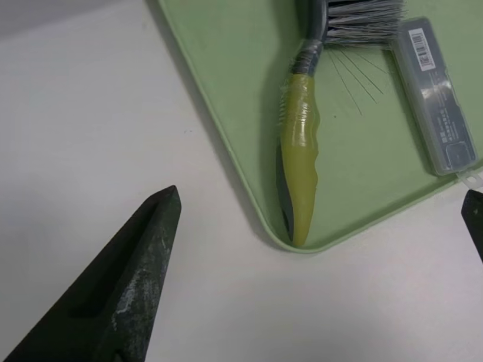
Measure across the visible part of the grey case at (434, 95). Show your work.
Real span ≈ 3.6 cm
Edges: (411, 104), (453, 89)
Apparent span = sqrt((453 - 411)^2 + (104 - 89)^2) = 45 px
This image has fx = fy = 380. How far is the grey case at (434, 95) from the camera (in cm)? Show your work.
Distance = focal length * real span / apparent span = 380 * 3.6 / 45 = 30.4 cm
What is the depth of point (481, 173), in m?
0.32
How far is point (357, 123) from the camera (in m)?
0.30
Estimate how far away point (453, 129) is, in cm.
29.6
